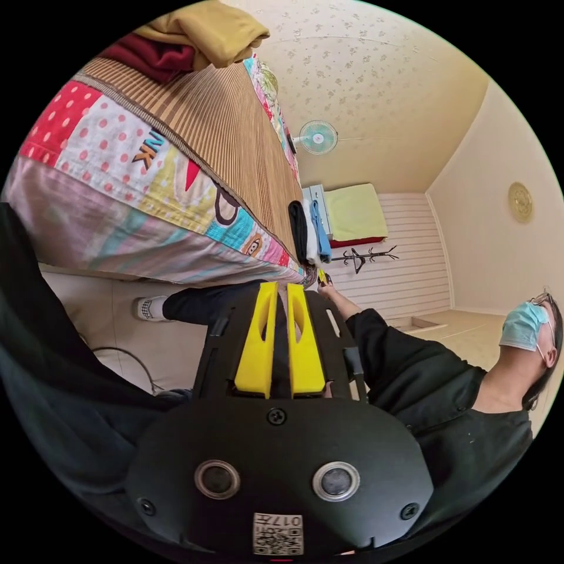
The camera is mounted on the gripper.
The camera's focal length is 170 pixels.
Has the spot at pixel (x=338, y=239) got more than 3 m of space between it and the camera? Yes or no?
no

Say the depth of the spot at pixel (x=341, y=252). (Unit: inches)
109.3

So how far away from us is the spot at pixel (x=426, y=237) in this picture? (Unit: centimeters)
240.9

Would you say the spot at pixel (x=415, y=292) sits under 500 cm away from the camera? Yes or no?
yes

